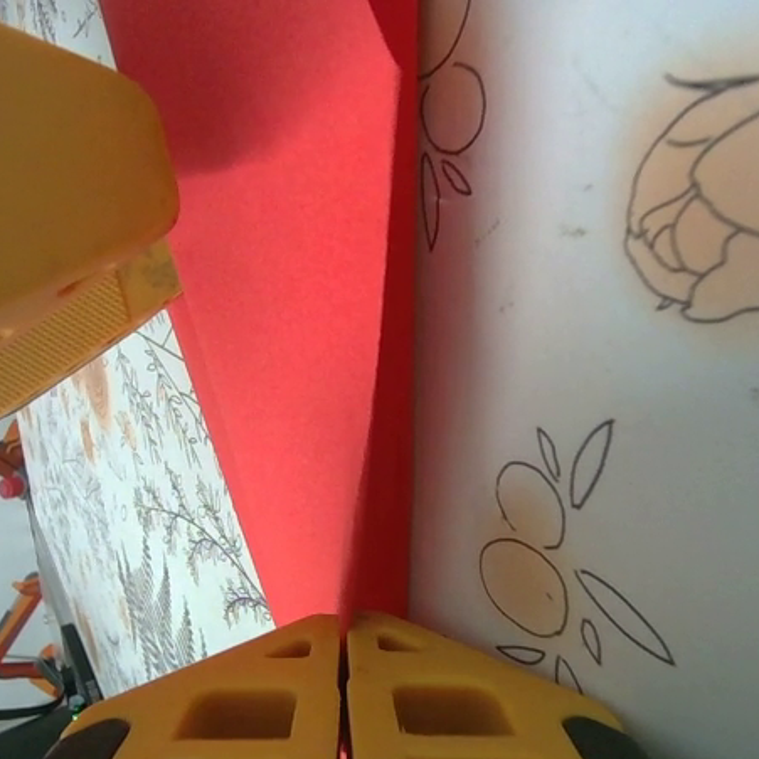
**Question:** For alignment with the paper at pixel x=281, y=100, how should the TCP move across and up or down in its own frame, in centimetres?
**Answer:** left by 0.8; up by 6.9

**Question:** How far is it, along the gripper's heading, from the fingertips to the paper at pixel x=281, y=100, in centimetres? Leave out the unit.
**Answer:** 2.4

